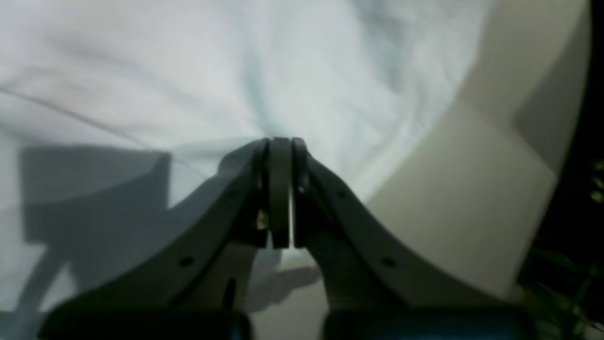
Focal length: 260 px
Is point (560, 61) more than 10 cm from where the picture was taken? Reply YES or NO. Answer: YES
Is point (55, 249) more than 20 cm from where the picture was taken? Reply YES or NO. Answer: NO
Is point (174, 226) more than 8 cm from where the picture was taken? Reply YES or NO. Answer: YES
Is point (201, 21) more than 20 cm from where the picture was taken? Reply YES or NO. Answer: NO
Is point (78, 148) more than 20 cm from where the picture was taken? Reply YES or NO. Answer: NO
